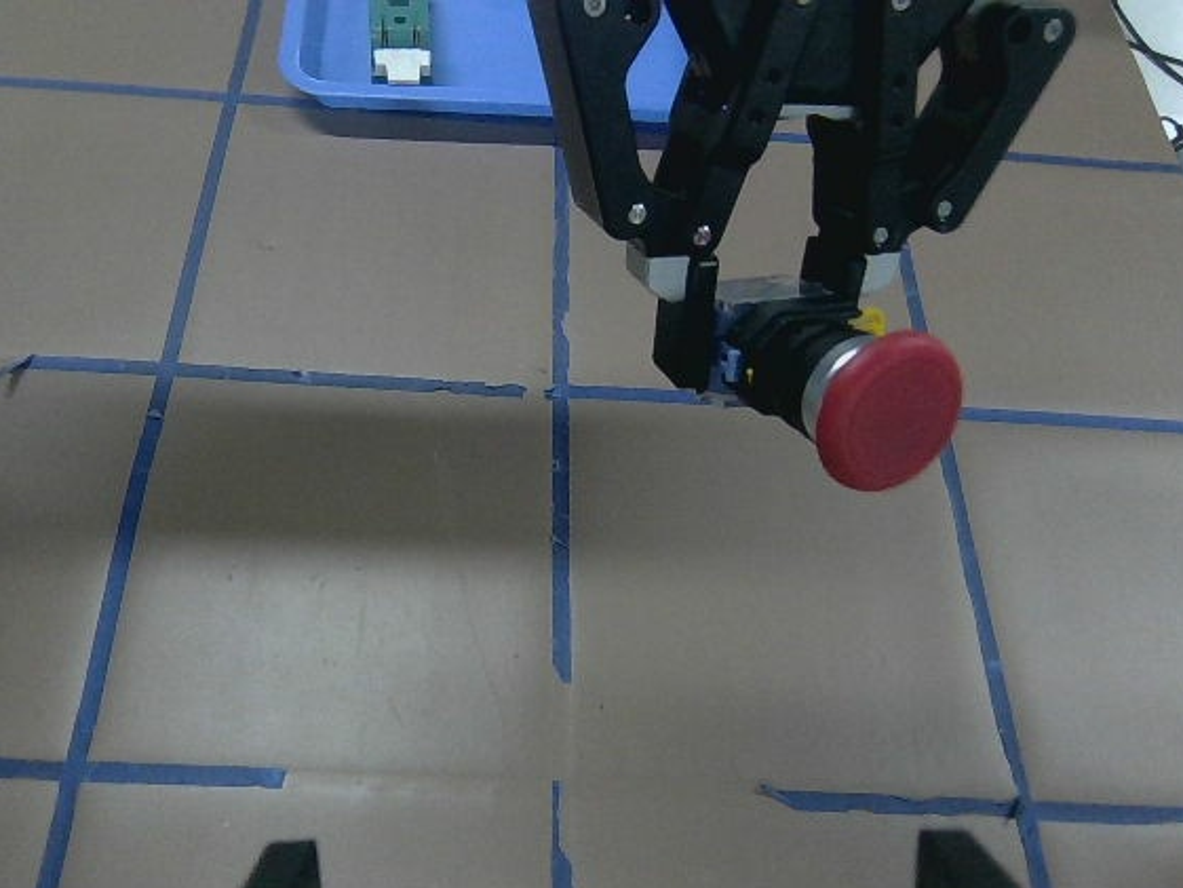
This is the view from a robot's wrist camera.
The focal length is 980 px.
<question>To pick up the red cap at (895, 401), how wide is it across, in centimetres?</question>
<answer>That'd be about 4.6 centimetres.</answer>
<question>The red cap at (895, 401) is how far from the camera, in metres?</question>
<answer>The depth is 0.276 metres.</answer>
